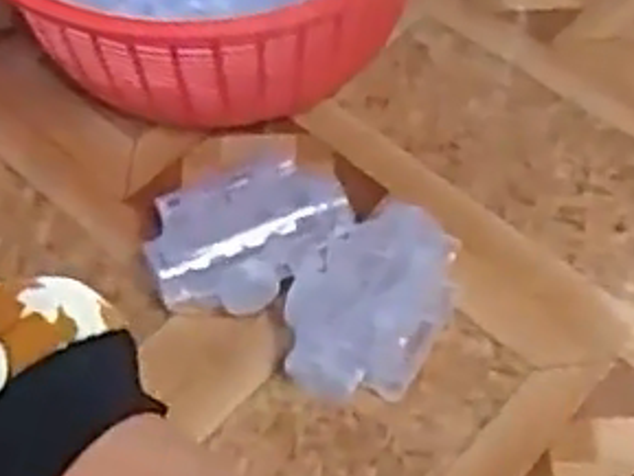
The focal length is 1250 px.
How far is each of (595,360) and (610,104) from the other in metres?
0.124

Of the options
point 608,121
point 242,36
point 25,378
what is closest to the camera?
point 25,378

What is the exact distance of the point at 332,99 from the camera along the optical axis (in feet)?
1.617

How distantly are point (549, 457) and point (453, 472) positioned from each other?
30 mm

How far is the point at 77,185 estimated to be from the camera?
471 mm

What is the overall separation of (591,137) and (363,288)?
12.9 centimetres

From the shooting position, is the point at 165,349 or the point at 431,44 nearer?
the point at 165,349

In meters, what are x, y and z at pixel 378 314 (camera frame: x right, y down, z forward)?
(0.020, 0.024, 0.398)

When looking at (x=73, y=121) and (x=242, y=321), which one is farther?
(x=73, y=121)

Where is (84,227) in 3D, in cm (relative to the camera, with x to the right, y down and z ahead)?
(-8.5, -0.4, 46.1)

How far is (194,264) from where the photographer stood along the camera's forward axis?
16.33 inches

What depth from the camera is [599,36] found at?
51.5cm

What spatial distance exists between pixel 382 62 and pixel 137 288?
0.471 feet

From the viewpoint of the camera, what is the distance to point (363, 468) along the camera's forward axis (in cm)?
39.2

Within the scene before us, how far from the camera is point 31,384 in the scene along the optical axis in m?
0.325

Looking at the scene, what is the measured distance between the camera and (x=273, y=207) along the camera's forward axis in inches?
16.84

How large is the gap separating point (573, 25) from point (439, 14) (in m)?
0.056

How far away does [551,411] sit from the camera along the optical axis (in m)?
0.398

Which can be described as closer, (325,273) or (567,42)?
(325,273)

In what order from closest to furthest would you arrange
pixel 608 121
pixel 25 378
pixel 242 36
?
pixel 25 378
pixel 242 36
pixel 608 121

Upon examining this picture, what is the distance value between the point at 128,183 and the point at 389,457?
0.152 meters

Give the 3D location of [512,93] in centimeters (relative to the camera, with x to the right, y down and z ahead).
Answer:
(7.8, -5.8, 49.6)

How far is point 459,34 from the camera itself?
1.699 ft
